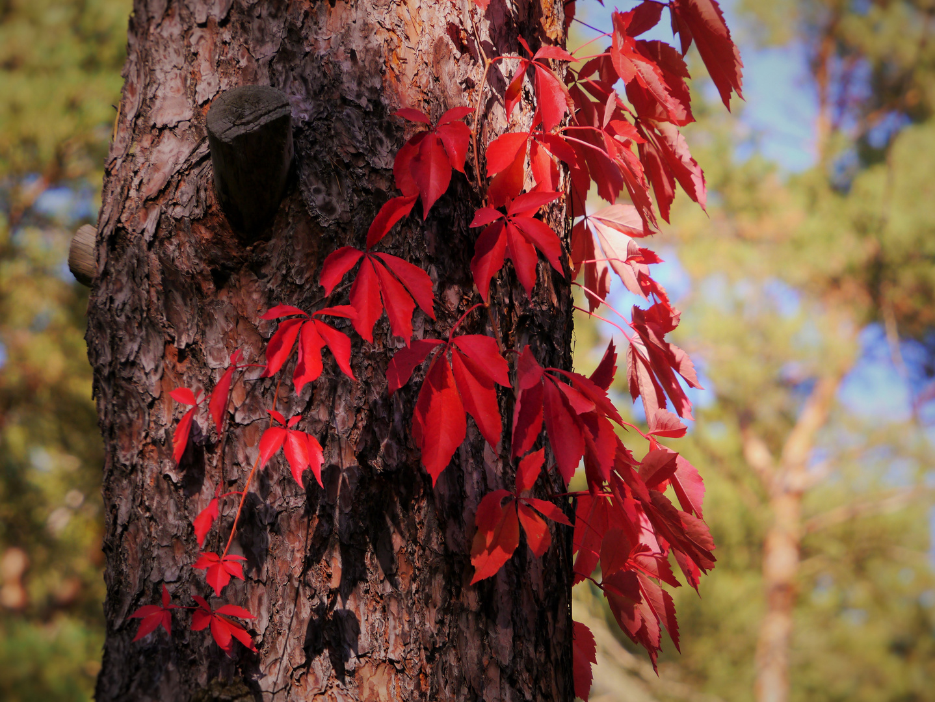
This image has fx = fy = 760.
Input: Does the red leaf @ 439,418 measure wider than 10 millimeters across?
A: Yes
B: No
Output: A
Input: What's your best estimate of how long the red leaf @ 439,418 is?
A: 82 millimeters
B: 51 millimeters
C: 133 millimeters
D: 216 millimeters
Output: A
Input: In this image, is the dark knot on trunk @ 251,153 narrower than 86 millimeters?
A: Yes
B: No
Output: A
Input: Please report the distance between the lens and the dark knot on trunk @ 251,153.
A: 2083 millimeters
B: 502 millimeters
C: 4244 millimeters
D: 1022 millimeters
Output: B
Input: Please compute the straight-line distance between the red leaf @ 439,418 and the dark knot on trunk @ 251,153.
A: 862 millimeters
B: 1726 millimeters
C: 430 millimeters
D: 215 millimeters
Output: D
Input: Estimate depth: the red leaf @ 439,418.
A: 1238 millimeters
B: 479 millimeters
C: 298 millimeters
D: 770 millimeters
Output: B
